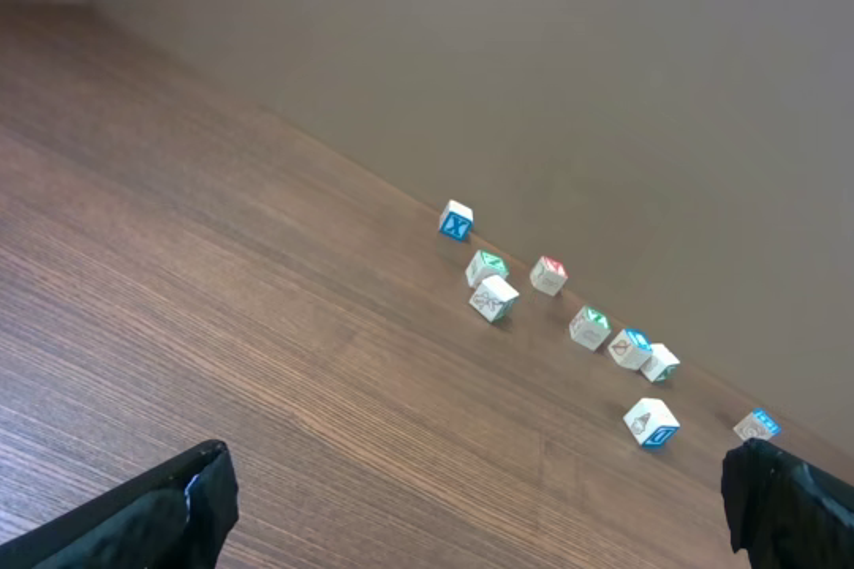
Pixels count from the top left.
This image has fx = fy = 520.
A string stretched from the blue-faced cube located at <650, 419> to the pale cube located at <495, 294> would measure 18cm.
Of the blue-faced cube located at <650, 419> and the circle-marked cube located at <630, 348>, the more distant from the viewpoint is the circle-marked cube.
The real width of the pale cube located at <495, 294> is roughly 4cm.
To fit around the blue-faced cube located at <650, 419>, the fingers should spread 4cm.
